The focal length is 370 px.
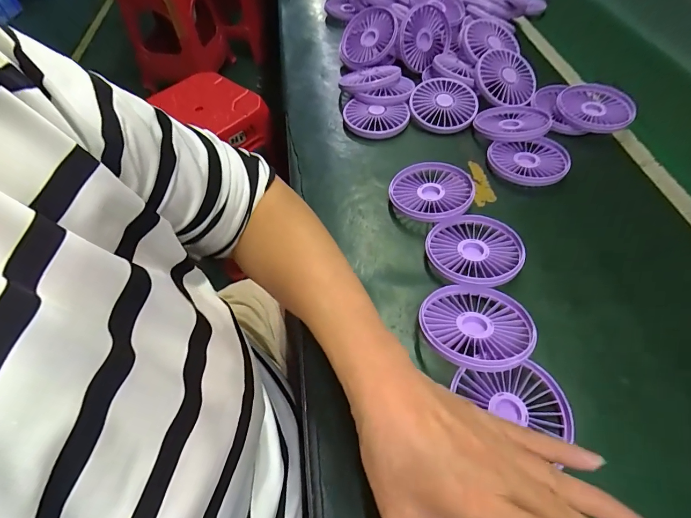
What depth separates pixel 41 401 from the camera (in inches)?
5.25

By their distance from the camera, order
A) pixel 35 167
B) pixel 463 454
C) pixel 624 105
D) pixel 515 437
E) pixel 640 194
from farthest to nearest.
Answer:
pixel 624 105
pixel 640 194
pixel 515 437
pixel 463 454
pixel 35 167

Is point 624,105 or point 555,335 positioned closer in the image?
point 555,335

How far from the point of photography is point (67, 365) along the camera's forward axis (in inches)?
5.60

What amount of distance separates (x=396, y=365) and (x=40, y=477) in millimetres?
165

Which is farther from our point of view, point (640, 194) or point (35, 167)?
point (640, 194)

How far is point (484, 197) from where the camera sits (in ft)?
1.353

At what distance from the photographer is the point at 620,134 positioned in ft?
1.498

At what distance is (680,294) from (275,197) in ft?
1.334

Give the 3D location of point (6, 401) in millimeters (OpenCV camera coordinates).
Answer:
(-116, 49, 126)

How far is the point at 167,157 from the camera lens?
22.1 cm

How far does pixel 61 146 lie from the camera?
0.533ft

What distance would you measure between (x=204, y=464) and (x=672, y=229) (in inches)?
19.67

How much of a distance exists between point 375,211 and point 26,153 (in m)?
0.304

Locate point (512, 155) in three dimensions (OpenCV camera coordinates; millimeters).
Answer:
(204, -127, 449)

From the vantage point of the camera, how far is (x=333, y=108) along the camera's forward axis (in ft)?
1.672

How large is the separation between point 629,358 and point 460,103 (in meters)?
0.352

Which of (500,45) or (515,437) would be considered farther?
(500,45)

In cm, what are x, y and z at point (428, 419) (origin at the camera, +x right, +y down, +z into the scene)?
(4.5, 8.7, 20.0)

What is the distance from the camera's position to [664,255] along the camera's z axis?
39.9 cm

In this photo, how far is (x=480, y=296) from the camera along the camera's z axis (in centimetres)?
33.3

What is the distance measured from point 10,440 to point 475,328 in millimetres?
285

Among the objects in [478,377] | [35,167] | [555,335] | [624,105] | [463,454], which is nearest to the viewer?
[35,167]
